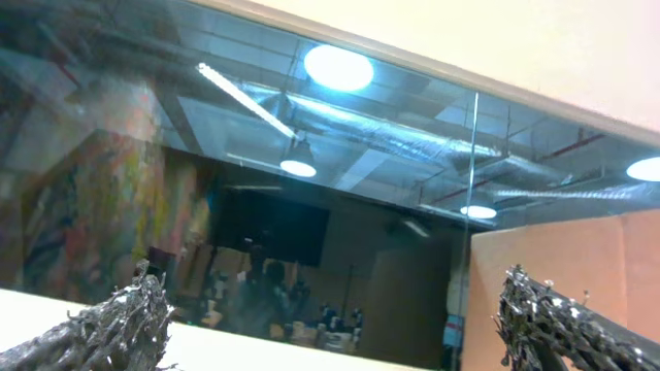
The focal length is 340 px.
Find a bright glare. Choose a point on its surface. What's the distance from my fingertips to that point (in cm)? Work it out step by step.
Where the fingertips would meet: pixel (326, 306), depth ≈ 9.5 cm
Bright glare: pixel (340, 68), depth ≈ 111.9 cm
Ahead = object depth − fingertip depth = 111.9 − 9.5 = 102.4 cm
Right of the fingertips ≈ 4.7 cm
Down from the fingertips ≈ -42.2 cm
Straight-line distance = √(ahead² + right² + down²) = √(102.4² + 4.7² + (-42.2)²) = 110.9 cm
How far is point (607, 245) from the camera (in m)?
0.58
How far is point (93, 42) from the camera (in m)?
1.25
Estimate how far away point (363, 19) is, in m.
0.90
